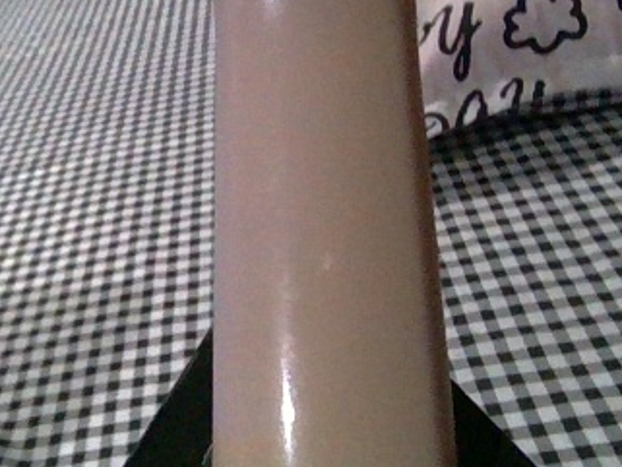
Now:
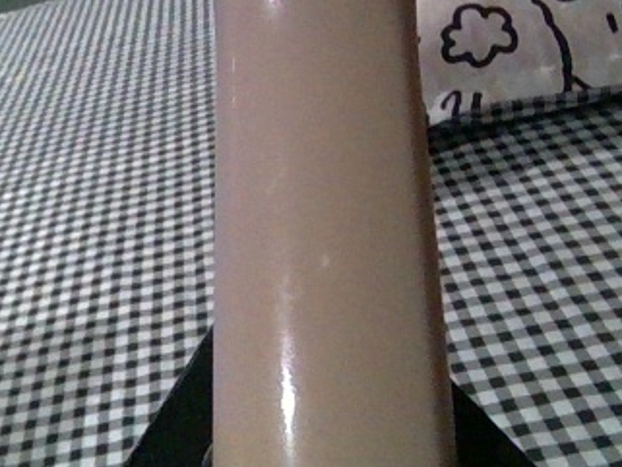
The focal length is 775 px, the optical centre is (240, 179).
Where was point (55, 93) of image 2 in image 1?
[89, 67]
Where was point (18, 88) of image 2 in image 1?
[51, 59]
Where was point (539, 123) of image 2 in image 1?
[604, 114]
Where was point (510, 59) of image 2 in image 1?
[577, 45]
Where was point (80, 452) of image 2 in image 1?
[111, 450]
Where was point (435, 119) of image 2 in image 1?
[493, 108]
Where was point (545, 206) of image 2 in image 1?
[610, 206]
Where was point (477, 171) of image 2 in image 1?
[536, 165]
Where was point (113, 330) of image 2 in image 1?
[146, 320]
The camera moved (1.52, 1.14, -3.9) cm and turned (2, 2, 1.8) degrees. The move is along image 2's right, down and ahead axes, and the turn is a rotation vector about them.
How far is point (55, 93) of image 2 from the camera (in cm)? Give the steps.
Match in image 1: (89, 67)
Lens distortion: small
Without the rotation = (89, 67) rotated by (-2, -2, -1.8) degrees = (58, 99)
Shift in y = 99 - 93 = 6 px, too small to triangulate
Depth ≈ 125.5 cm
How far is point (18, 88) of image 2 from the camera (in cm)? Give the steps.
Match in image 1: (51, 59)
Lens distortion: small
Without the rotation = (51, 59) rotated by (-2, -2, -1.8) degrees = (20, 92)
Shift in y = 92 - 88 = 4 px, too small to triangulate
Depth ≈ 130.0 cm
